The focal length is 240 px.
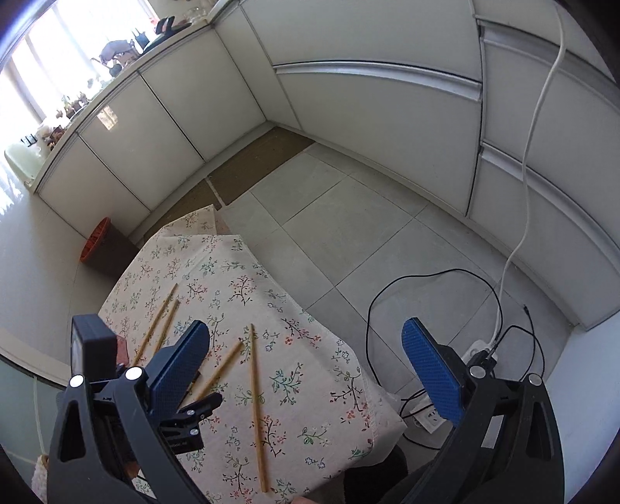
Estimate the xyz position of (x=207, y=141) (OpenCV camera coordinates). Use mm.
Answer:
(-510, -593, 1059)

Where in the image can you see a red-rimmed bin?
(97,248)

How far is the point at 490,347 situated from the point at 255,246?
0.731 m

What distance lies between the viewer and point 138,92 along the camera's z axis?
682 millimetres

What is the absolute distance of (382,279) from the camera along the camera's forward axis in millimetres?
565

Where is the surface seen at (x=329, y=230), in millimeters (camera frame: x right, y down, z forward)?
(69, -76, 706)

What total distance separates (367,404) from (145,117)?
4.204 feet

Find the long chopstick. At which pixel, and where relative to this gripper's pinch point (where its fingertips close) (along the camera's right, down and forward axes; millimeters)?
[256,407], offset (-63, 152, 122)

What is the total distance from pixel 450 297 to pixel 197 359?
0.544 meters

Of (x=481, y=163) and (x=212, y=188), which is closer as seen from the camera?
(x=481, y=163)

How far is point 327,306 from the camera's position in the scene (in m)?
0.583

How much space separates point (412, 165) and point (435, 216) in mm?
167

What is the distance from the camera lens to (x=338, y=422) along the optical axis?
8.47 inches

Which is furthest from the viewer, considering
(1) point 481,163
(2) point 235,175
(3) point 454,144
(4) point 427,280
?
(2) point 235,175

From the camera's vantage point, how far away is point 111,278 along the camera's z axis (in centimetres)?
97.1

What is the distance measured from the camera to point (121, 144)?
0.785 metres

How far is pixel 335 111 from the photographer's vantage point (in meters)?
0.624

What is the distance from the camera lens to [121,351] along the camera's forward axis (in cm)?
37.3

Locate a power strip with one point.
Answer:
(479,349)

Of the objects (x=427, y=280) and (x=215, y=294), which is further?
(x=427, y=280)
